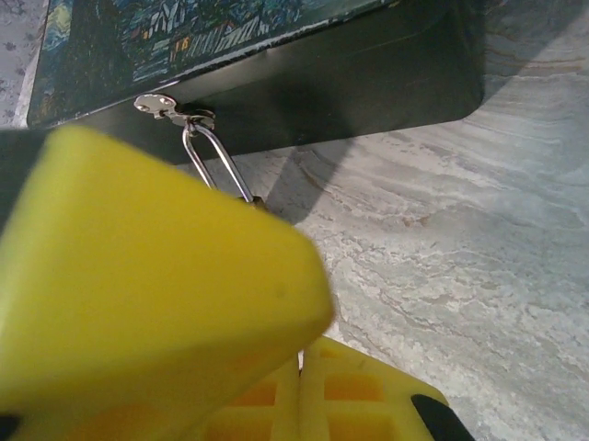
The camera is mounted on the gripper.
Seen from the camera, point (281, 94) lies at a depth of 146mm.
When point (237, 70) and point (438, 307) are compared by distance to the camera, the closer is point (237, 70).
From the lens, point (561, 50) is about 141mm away.
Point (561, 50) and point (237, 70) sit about 127mm from each other.
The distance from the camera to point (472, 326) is 144mm.
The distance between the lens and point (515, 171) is 143mm.
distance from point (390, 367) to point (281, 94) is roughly 112mm
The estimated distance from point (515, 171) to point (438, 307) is 64mm.
